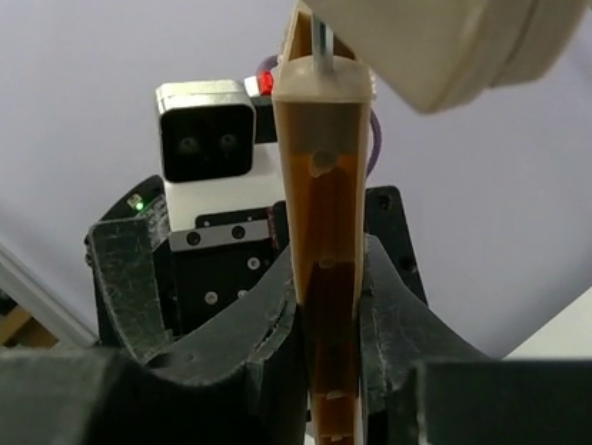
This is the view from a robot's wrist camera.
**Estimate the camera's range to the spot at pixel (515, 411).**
3.2 centimeters or so.

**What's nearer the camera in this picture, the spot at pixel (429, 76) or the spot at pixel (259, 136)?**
The spot at pixel (429, 76) is nearer.

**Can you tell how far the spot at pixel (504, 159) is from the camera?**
It's about 71.1 centimeters away.

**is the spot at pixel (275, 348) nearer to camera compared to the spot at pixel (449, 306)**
yes

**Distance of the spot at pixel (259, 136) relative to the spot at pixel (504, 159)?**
About 52.2 centimeters apart.

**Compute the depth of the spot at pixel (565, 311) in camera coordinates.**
It's 71.7 centimeters away.

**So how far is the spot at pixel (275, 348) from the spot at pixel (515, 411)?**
approx 5.2 centimeters

